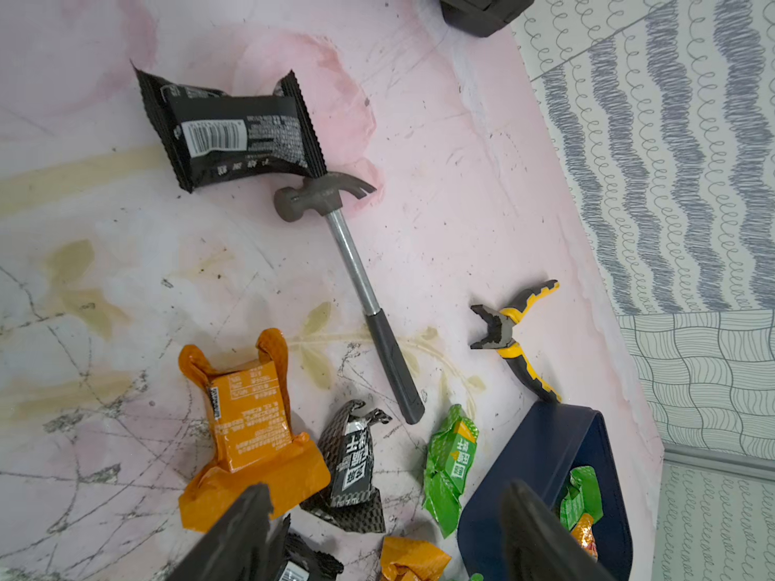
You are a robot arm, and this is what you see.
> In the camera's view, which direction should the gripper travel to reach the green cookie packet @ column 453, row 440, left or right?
right
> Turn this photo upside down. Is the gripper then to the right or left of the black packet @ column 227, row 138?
left
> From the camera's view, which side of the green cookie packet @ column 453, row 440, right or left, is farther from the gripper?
right
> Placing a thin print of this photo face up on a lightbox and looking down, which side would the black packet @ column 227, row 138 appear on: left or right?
left
